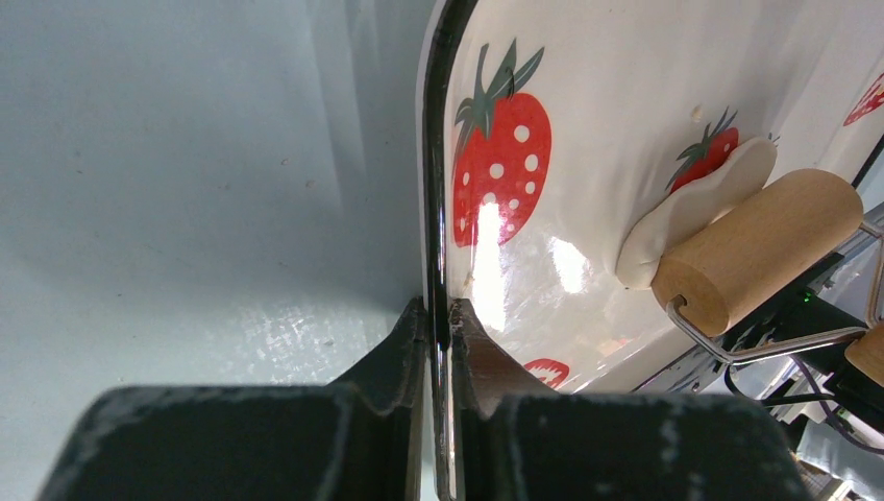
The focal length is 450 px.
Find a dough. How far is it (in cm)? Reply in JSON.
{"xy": [693, 210], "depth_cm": 20.1}
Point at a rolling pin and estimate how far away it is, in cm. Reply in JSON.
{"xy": [756, 251], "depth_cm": 18.7}
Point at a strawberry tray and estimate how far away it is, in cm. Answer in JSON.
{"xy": [431, 189], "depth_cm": 11.0}
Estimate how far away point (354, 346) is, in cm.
14.2
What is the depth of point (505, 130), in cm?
12.4
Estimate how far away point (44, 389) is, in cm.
9.6
